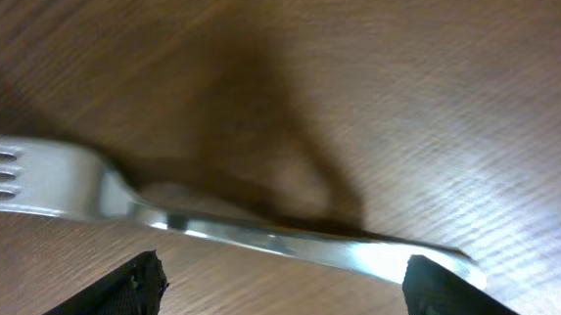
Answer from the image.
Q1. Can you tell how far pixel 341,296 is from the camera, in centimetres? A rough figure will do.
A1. 12 centimetres

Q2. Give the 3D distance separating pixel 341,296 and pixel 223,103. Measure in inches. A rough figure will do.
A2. 3 inches

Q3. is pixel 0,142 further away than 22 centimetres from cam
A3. no

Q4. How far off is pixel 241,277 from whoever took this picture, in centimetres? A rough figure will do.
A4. 12 centimetres

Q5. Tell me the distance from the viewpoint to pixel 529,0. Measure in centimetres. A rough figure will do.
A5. 9 centimetres

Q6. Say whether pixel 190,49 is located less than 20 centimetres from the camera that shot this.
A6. yes

